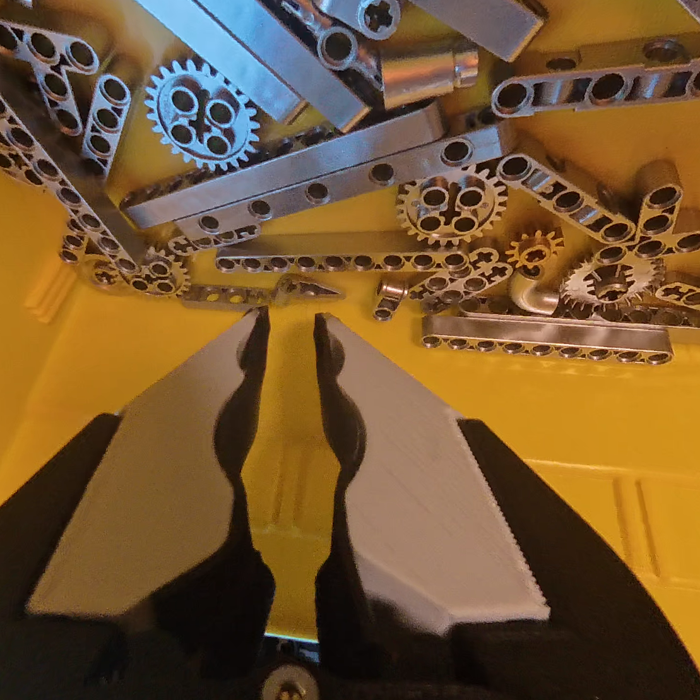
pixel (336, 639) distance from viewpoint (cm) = 11.4
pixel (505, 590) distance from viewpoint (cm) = 6.8
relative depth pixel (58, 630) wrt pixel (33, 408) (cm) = -9.4
